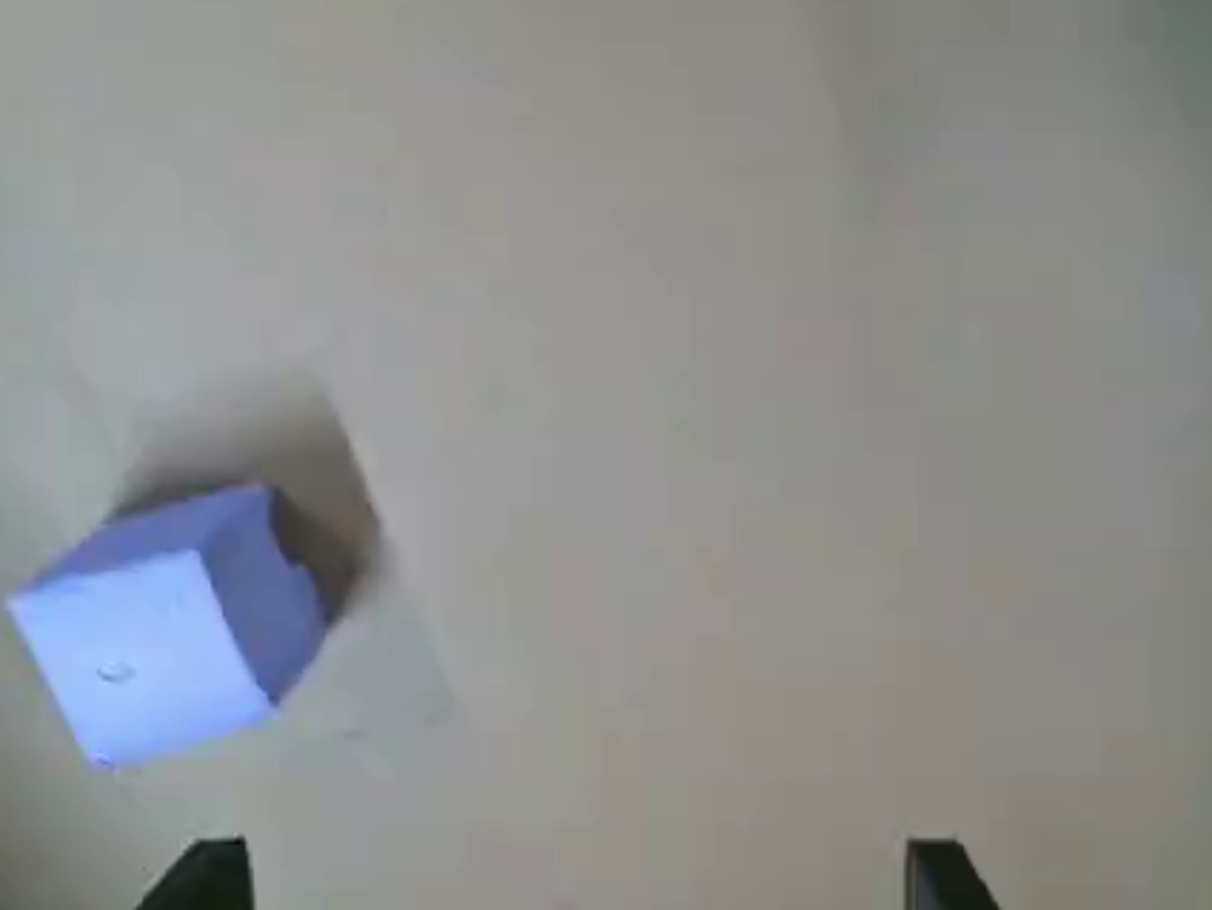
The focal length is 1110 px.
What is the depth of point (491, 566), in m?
0.371
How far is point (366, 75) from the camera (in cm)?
32.3
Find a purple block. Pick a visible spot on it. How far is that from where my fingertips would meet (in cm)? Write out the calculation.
Where the fingertips would meet: pixel (587, 848), depth ≈ 15.6 cm
Purple block: pixel (172, 629), depth ≈ 30.6 cm
Forward = object depth - fingertip depth = 30.6 - 15.6 = 15.0 cm
Right of the fingertips ≈ -12.4 cm
Down from the fingertips ≈ -0.8 cm
Distance = √(forward² + right² + down²) = √(15.0² + (-12.4)² + (-0.8)²) = 19.5 cm
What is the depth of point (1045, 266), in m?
0.341
